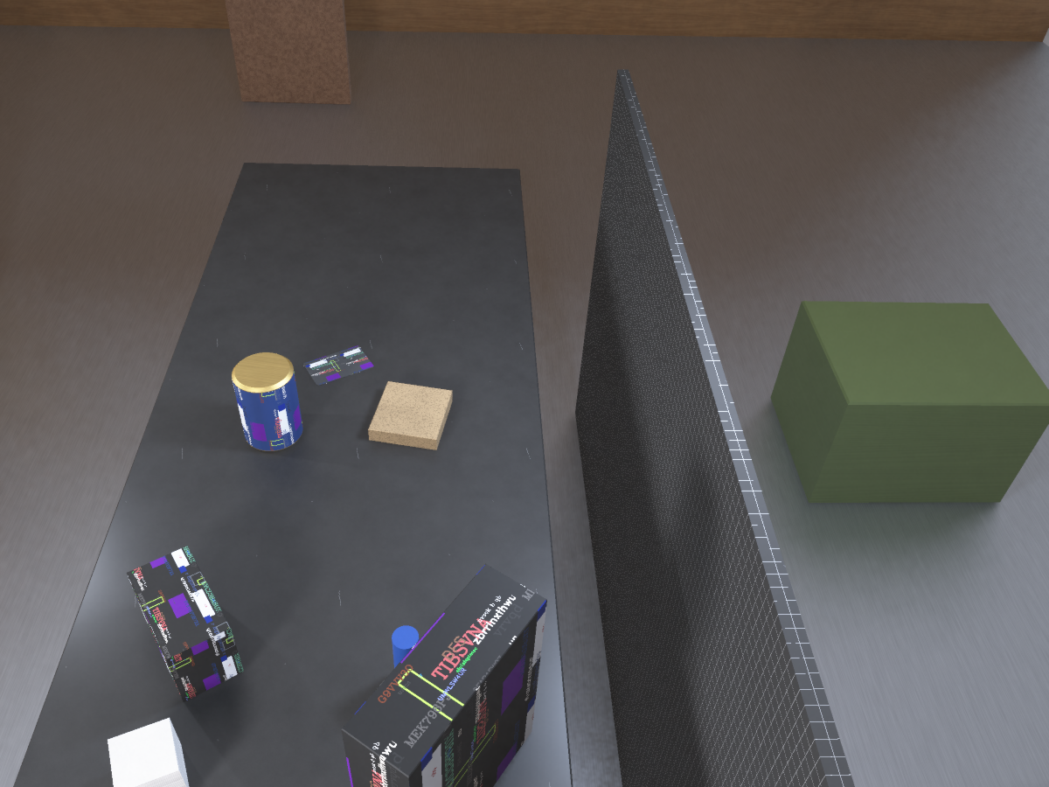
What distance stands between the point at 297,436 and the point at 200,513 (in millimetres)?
156

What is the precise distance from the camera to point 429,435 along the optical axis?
1.17 meters

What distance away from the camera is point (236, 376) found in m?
1.10

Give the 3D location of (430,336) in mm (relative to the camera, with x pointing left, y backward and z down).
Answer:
(140, -1346, -85)

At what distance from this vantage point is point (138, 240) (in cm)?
263.8

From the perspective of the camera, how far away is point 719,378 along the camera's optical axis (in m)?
1.01

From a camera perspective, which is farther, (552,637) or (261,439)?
(261,439)

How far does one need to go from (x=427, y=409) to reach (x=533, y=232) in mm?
1668

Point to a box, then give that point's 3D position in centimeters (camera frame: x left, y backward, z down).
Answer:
[455, 694], at (5.2, -67.8, 22.6)

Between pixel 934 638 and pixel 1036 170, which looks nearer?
pixel 934 638

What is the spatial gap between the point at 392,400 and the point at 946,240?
2302 mm

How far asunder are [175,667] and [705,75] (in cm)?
342.7

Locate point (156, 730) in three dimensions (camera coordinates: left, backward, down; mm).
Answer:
(336, -825, 308)

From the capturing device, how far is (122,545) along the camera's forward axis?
1039mm

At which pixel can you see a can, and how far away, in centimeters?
[267, 401], 109.7 centimeters

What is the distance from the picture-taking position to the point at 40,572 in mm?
1781

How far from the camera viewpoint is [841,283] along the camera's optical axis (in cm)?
265.8

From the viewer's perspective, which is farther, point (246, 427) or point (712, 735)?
point (246, 427)

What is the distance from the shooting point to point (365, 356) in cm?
130.4
